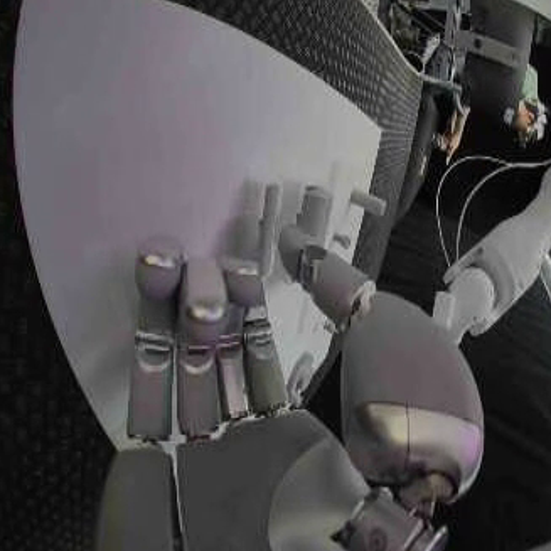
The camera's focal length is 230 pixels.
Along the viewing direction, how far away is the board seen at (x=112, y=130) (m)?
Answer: 0.067 meters
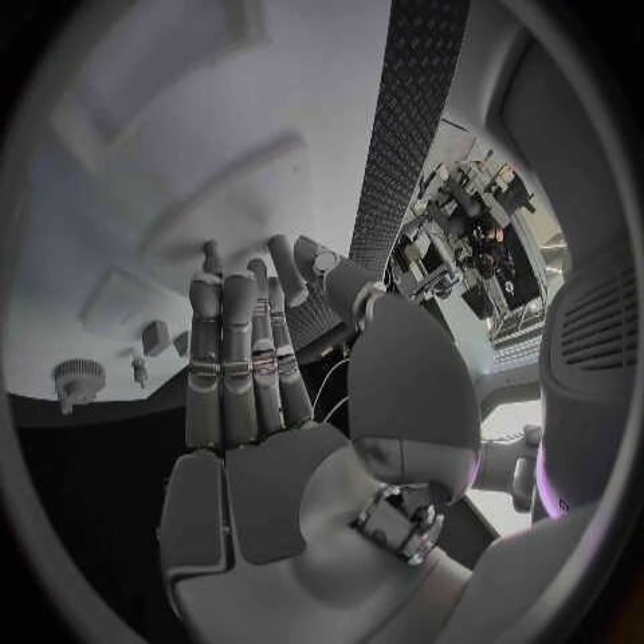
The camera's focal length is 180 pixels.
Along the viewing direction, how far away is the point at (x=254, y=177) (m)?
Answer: 0.082 meters
